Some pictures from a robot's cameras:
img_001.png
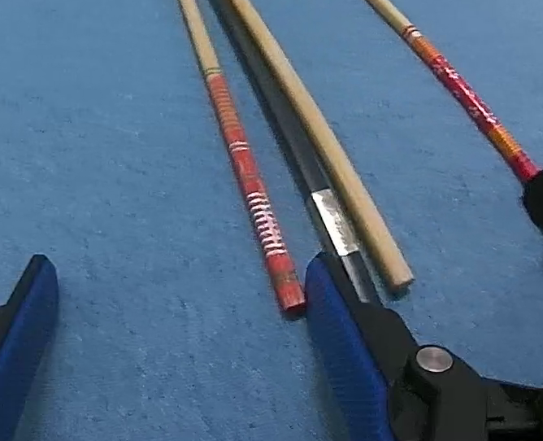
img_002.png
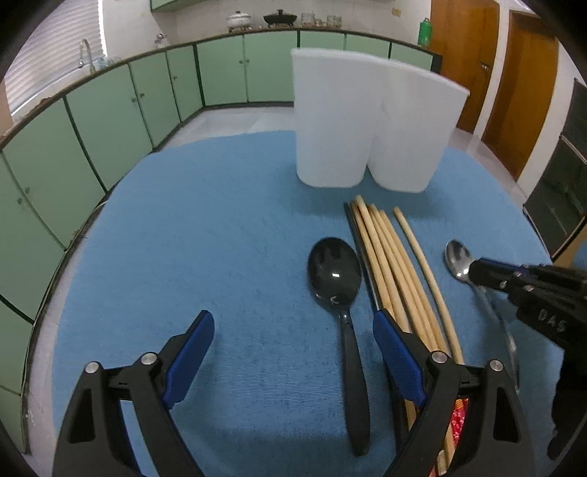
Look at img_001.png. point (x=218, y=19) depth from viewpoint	6.8 inches
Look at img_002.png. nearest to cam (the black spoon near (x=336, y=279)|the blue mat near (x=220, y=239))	the black spoon
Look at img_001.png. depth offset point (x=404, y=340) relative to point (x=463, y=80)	-3.1 inches
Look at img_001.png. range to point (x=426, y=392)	3.1 inches
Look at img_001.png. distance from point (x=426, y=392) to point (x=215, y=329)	2.2 inches
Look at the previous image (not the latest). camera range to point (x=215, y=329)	4.7 inches
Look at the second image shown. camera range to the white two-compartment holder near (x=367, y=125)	5.7 inches
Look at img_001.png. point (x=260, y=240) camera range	5.2 inches
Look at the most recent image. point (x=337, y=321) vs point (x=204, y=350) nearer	point (x=204, y=350)
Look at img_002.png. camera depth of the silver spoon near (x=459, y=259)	5.9 inches
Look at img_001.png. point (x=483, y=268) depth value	5.4 inches
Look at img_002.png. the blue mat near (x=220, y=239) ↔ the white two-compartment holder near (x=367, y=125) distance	5.6 inches
